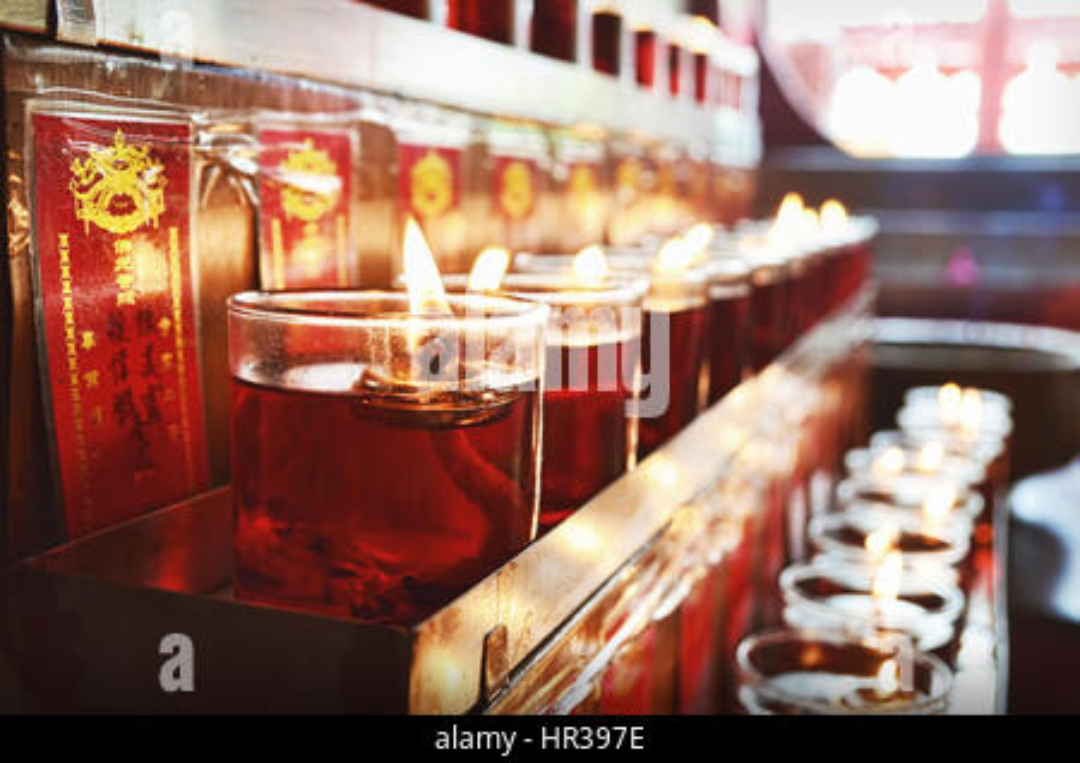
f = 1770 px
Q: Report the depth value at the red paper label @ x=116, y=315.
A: Roughly 46.7 centimeters.
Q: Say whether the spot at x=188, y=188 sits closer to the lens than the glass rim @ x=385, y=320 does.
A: nope
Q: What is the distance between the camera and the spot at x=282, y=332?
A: Maybe 39.3 centimeters.
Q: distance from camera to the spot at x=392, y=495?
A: 38.3 centimeters.
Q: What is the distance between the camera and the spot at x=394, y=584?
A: 38.4 centimeters or so.
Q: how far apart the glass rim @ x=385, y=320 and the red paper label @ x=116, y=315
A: My estimate is 11.4 centimeters.
